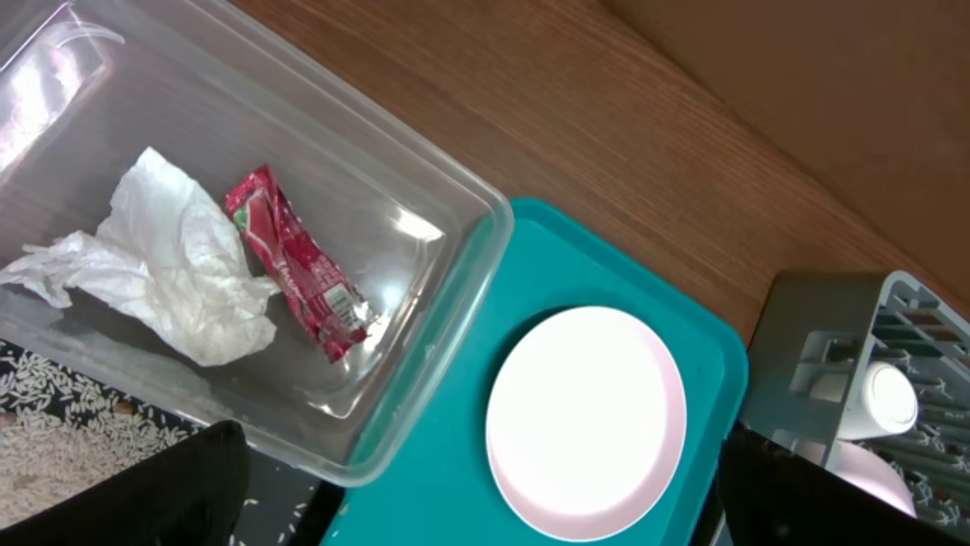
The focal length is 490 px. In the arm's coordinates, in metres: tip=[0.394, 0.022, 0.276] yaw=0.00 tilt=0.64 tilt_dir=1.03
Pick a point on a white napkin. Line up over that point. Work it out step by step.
White napkin: pixel (159, 264)
Where the gripper would land: (346, 350)
Offset right in the image ≈ -0.111 m
Offset up in the image ≈ 0.053 m
Image right, in the arm's axes = (cos(yaw), sin(yaw)) = (cos(0.00), sin(0.00)) = (1.000, 0.000)
Image up, in the arm's axes = (-sin(yaw), cos(yaw)) = (0.000, 1.000)
Move = offset right × image right + offset up × image up = -0.111 × (1.000, 0.000) + 0.053 × (0.000, 1.000) = (-0.111, 0.053) m
New position = tip + move = (0.394, 0.022) + (-0.111, 0.053) = (0.283, 0.075) m
Distance to move = √((-0.111)² + 0.053²) = 0.123 m
Lined up to begin with (within 0.02 m)? 0.123 ≥ 0.02, so no
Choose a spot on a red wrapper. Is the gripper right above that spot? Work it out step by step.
Red wrapper: pixel (328, 305)
Where the gripper would land: (346, 350)
Offset right in the image ≈ -0.016 m
Offset up in the image ≈ 0.031 m
Image right, in the arm's axes = (cos(yaw), sin(yaw)) = (cos(0.00), sin(0.00)) = (1.000, 0.000)
Image up, in the arm's axes = (-sin(yaw), cos(yaw)) = (0.000, 1.000)
Move = offset right × image right + offset up × image up = -0.016 × (1.000, 0.000) + 0.031 × (0.000, 1.000) = (-0.016, 0.031) m
New position = tip + move = (0.394, 0.022) + (-0.016, 0.031) = (0.378, 0.053) m
Distance to move = √((-0.016)² + 0.031²) = 0.035 m
Lined up (within 0.02 m)? 0.035 ≥ 0.02, so no
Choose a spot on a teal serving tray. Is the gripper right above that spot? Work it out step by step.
Teal serving tray: pixel (432, 505)
Where the gripper would land: (346, 350)
Offset right in the image ≈ 0.066 m
Offset up in the image ≈ -0.117 m
Image right, in the arm's axes = (cos(yaw), sin(yaw)) = (cos(0.00), sin(0.00)) = (1.000, 0.000)
Image up, in the arm's axes = (-sin(yaw), cos(yaw)) = (0.000, 1.000)
Move = offset right × image right + offset up × image up = 0.066 × (1.000, 0.000) + (-0.117) × (0.000, 1.000) = (0.066, -0.117) m
New position = tip + move = (0.394, 0.022) + (0.066, -0.117) = (0.460, -0.095) m
Distance to move = √(0.066² + (-0.117)²) = 0.134 m
Lined up (within 0.02 m)? 0.134 ≥ 0.02, so no
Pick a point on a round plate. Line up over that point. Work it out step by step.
Round plate: pixel (587, 404)
Where the gripper would land: (346, 350)
Offset right in the image ≈ 0.197 m
Offset up in the image ≈ -0.048 m
Image right, in the arm's axes = (cos(yaw), sin(yaw)) = (cos(0.00), sin(0.00)) = (1.000, 0.000)
Image up, in the arm's axes = (-sin(yaw), cos(yaw)) = (0.000, 1.000)
Move = offset right × image right + offset up × image up = 0.197 × (1.000, 0.000) + (-0.048) × (0.000, 1.000) = (0.197, -0.048) m
New position = tip + move = (0.394, 0.022) + (0.197, -0.048) = (0.591, -0.026) m
Distance to move = √(0.197² + (-0.048)²) = 0.203 m
Lined up to begin with (within 0.02 m)? 0.203 ≥ 0.02, so no
